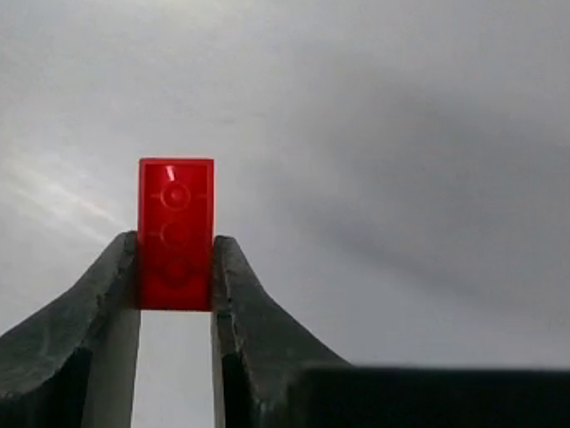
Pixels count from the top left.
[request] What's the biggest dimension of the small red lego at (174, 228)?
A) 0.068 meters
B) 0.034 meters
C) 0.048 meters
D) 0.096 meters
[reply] B) 0.034 meters
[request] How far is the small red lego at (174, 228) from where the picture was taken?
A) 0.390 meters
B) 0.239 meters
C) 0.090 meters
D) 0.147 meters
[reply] D) 0.147 meters
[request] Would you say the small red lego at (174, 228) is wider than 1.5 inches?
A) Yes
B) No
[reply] B) No
